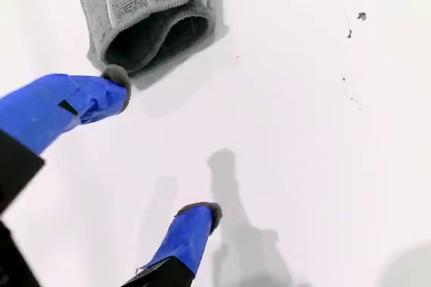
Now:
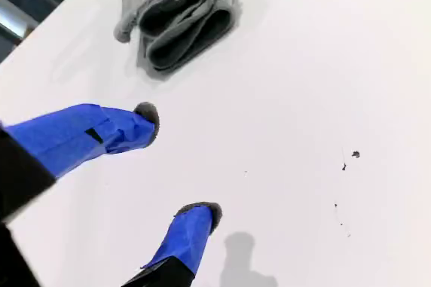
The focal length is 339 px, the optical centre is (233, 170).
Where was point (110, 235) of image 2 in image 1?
[139, 177]
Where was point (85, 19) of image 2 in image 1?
out of view
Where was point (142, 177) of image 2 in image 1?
[158, 117]
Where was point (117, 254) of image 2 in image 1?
[151, 195]
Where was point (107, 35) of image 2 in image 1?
out of view
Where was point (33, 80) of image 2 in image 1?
[6, 20]
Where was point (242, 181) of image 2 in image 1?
[267, 112]
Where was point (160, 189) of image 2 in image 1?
[181, 128]
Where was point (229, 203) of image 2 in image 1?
[257, 135]
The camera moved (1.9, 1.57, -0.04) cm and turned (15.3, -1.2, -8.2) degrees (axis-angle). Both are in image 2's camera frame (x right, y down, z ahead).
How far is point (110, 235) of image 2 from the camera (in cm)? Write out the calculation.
Same point in image 1: (139, 177)
Lens distortion: small
Without the rotation = (139, 177) rotated by (-15.3, 1.2, 8.2) degrees = (137, 256)
Disparity in x = 137 - 110 = 27 px
Pixels from centre = 137 - 233 = -96 px
Depth = (focal length * move right - pixels from centre * move ahead) / disparity = (339 * 1.9 - (-96) * (-0.04)) / 27 = (644.1 - 3.84) / 27 = 640.26 / 27 = 23.7 cm
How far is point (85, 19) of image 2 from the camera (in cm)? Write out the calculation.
Same point in image 1: out of view, so can't triangulate
Estimated depth: about 38.7 cm
